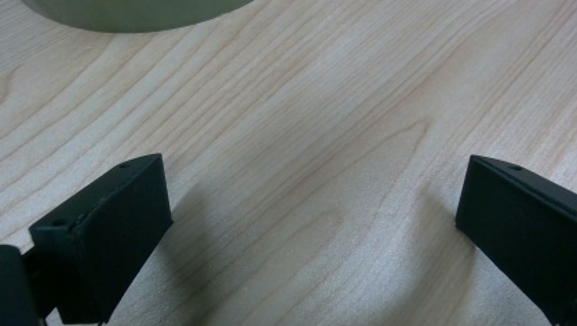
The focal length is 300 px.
please estimate depth for the point at <149, 179>
Measure in centimeters. Reply in plain English. Answer: Roughly 7.6 cm from the viewpoint.
please estimate depth for the point at <448, 208>
Measure in centimeters. Reply in plain English. Answer: Roughly 9.8 cm from the viewpoint.
please estimate depth for the point at <186, 103>
Measure in centimeters. Reply in plain English. Answer: Roughly 11.5 cm from the viewpoint.
